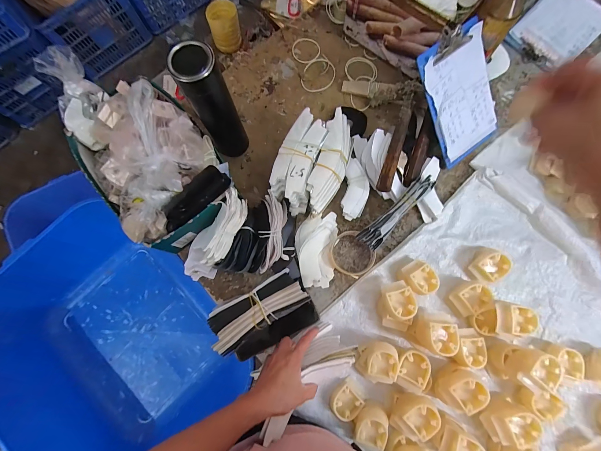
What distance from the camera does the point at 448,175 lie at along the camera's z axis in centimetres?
54.9

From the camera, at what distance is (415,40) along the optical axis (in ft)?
1.668

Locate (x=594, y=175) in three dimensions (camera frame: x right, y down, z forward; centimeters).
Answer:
(21.6, -3.7, 19.3)

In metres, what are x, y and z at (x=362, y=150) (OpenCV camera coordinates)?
(0.130, -0.155, 0.546)

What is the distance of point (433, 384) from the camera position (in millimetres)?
458

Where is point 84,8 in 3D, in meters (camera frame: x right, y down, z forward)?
(-1.010, -1.013, 1.230)

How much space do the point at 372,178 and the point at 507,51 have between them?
0.437 metres

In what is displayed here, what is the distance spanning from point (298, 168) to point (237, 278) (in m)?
0.237

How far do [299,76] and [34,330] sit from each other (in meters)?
0.930

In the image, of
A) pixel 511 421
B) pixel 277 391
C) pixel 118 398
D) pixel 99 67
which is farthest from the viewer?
pixel 99 67

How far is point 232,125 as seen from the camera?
487mm

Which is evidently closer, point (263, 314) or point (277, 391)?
point (277, 391)

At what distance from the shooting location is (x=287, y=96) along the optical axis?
59.0 cm

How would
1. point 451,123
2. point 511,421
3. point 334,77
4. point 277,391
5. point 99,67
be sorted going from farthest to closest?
1. point 99,67
2. point 334,77
3. point 451,123
4. point 511,421
5. point 277,391

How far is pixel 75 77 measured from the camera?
451mm

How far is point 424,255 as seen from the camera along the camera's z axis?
51.3 centimetres

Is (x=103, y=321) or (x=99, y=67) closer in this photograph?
(x=103, y=321)

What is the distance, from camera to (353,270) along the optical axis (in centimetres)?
51.4

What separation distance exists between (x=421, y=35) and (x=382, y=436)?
2.307 feet

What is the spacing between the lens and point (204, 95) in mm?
376

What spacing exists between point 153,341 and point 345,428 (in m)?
0.552

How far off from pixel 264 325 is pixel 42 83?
1.786 m

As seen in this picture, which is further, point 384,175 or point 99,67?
point 99,67
